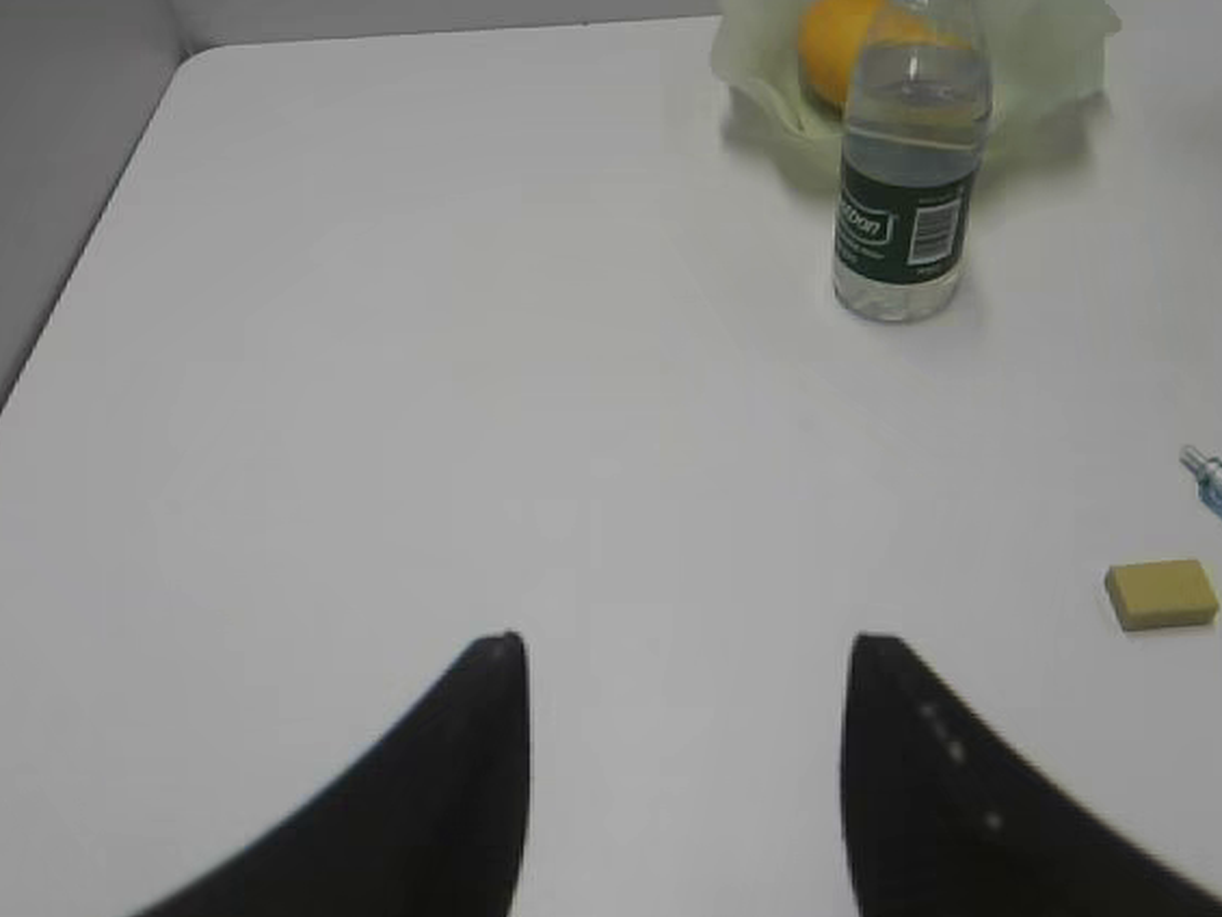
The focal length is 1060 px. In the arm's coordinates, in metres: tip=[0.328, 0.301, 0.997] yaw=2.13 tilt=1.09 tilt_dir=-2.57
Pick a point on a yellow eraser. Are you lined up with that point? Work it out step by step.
Yellow eraser: pixel (1151, 593)
Going straight down, the gripper lands: below the picture
Gap right in the picture ~ 0.164 m
Gap up in the picture ~ 0.157 m
Picture right, in the arm's axes = (cos(yaw), sin(yaw)) = (cos(2.13), sin(2.13)) = (-0.531, 0.848)
Picture up, in the arm's axes = (-sin(yaw), cos(yaw)) = (-0.848, -0.531)
Move = gap right * picture right + gap up * picture up = 0.164 * (-0.531, 0.848) + 0.157 * (-0.848, -0.531) = (-0.220, 0.056) m
Target = tip + move = (0.328, 0.301) + (-0.220, 0.056) = (0.108, 0.357) m
Distance to move = sqrt((-0.220)**2 + 0.056**2) = 0.227 m
Lined up (within 0.02 m)? 0.227 >= 0.02, so no
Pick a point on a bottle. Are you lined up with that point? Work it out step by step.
Bottle: pixel (915, 113)
Going straight down, the gripper lands: below the picture
Gap right in the picture ~ 0.092 m
Gap up in the picture ~ 0.318 m
Picture right, in the arm's axes = (cos(yaw), sin(yaw)) = (cos(2.13), sin(2.13)) = (-0.531, 0.848)
Picture up, in the arm's axes = (-sin(yaw), cos(yaw)) = (-0.848, -0.531)
Move = gap right * picture right + gap up * picture up = 0.092 * (-0.531, 0.848) + 0.318 * (-0.848, -0.531) = (-0.319, -0.091) m
Target = tip + move = (0.328, 0.301) + (-0.319, -0.091) = (0.009, 0.210) m
Distance to move = sqrt((-0.319)**2 + (-0.091)**2) = 0.332 m
Lined up (within 0.02 m)? 0.332 >= 0.02, so no
